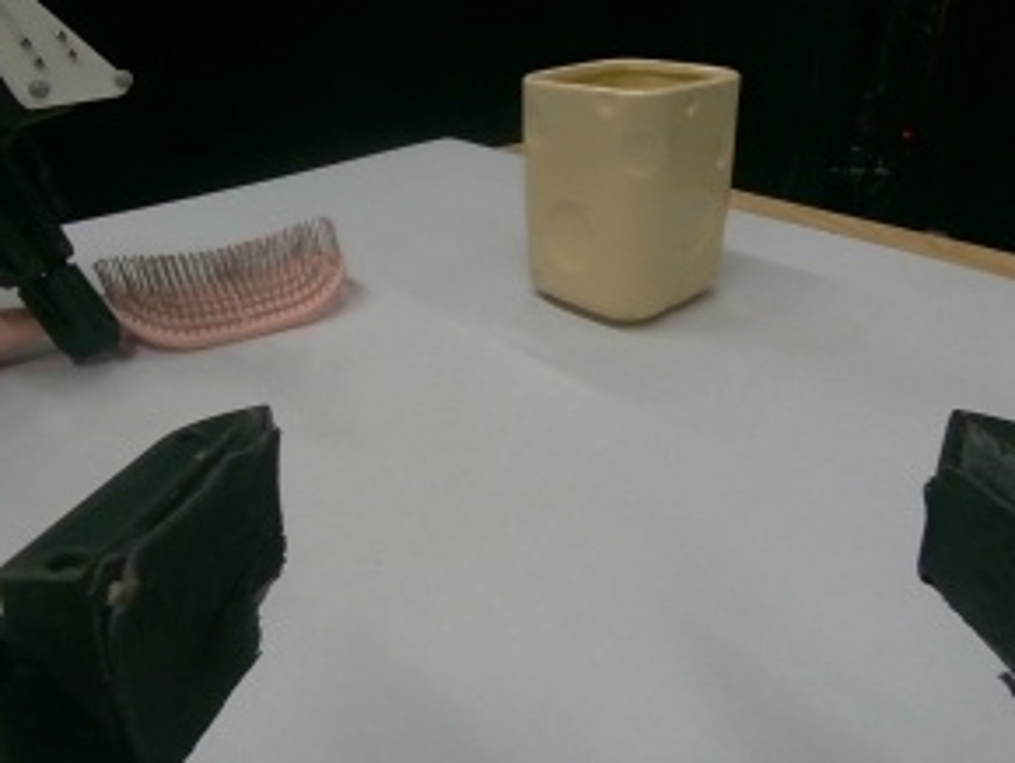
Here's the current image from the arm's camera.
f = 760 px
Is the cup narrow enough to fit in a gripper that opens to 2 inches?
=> no
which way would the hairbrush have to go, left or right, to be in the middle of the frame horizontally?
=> right
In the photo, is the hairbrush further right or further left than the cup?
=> left
